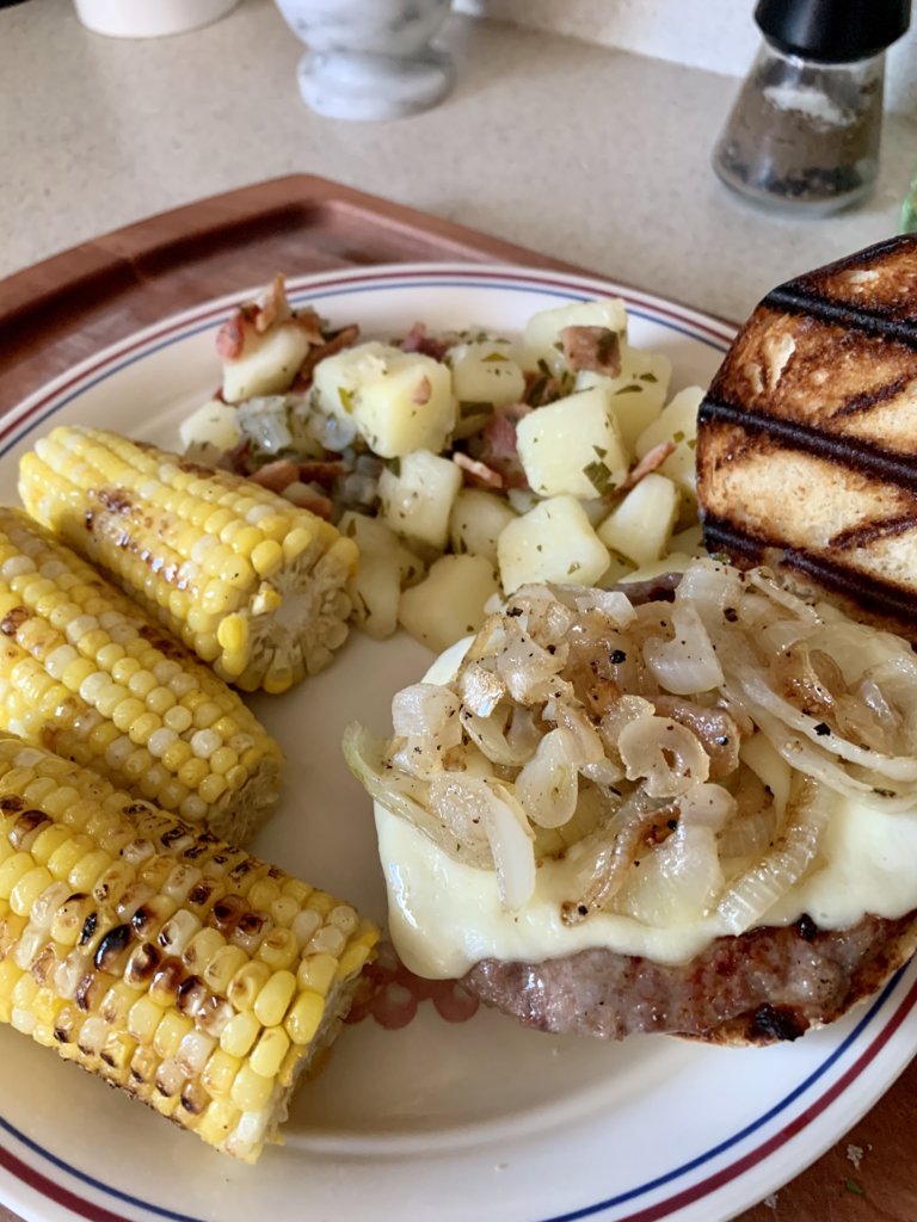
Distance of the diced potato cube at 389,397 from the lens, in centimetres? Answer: About 40 cm.
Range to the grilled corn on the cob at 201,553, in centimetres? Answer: It's 37 cm away.
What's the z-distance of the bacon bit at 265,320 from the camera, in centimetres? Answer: Depth: 43 cm.
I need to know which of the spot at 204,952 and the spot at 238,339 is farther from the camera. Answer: The spot at 238,339, it's more distant.
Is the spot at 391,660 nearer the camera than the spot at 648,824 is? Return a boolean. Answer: False
